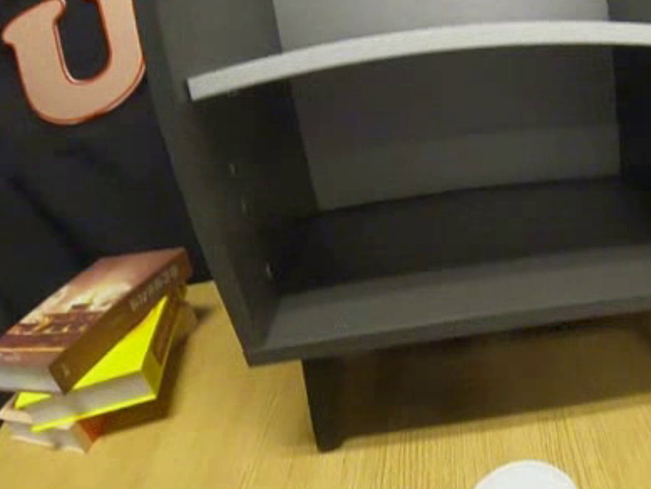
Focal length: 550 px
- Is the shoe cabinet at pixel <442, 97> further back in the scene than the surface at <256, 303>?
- Yep.
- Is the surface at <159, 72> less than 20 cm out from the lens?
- Nope.
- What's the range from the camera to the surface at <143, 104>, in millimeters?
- About 790 mm.
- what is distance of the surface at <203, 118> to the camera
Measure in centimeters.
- Its depth is about 32.7 cm.
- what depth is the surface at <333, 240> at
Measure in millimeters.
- Roughly 541 mm.
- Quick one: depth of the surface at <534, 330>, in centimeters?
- Maybe 50.9 cm.
